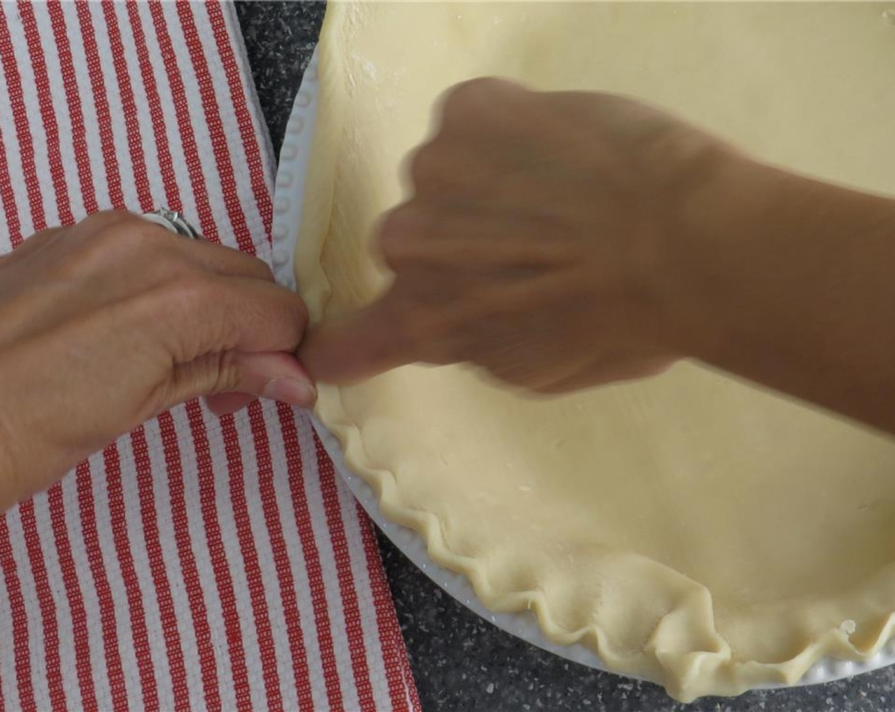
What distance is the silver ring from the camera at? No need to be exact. 38cm
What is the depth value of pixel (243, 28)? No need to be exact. 43cm
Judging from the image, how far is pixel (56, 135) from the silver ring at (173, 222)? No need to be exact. 7cm
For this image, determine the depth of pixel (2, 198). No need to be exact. 42cm
